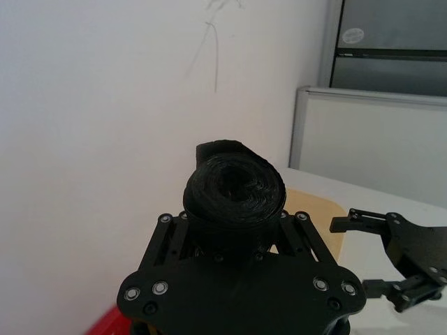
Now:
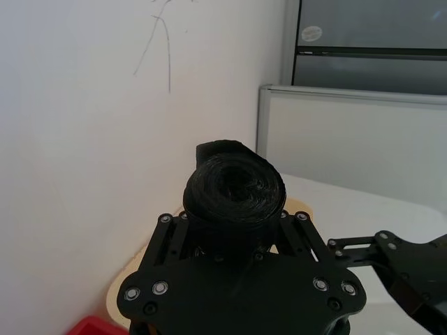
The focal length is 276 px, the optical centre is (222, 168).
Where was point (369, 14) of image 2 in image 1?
[417, 14]
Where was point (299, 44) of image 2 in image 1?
[339, 46]
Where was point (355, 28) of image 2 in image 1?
[400, 29]
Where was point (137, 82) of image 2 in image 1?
[189, 83]
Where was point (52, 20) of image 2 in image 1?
[126, 30]
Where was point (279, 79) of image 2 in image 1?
[317, 81]
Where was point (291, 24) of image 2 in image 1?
[332, 26]
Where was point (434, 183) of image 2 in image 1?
out of view
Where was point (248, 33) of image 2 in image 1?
[290, 36]
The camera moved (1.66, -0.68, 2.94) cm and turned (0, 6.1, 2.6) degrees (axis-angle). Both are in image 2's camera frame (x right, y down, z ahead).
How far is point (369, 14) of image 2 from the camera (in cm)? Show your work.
Same point in image 1: (417, 14)
Lens distortion: small
Corrected for the turn = (417, 14) rotated by (0, -6.1, -2.6) degrees = (369, 16)
Parallax in y = 16 − 14 = 2 px, too small to triangulate
Depth ≈ 89.5 cm
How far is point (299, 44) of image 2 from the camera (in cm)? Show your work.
Same point in image 1: (339, 46)
Lens distortion: small
Corrected for the turn = (339, 46) rotated by (0, -6.1, -2.6) degrees = (300, 46)
Parallax in y = 46 − 44 = 2 px, too small to triangulate
Depth ≈ 100.5 cm
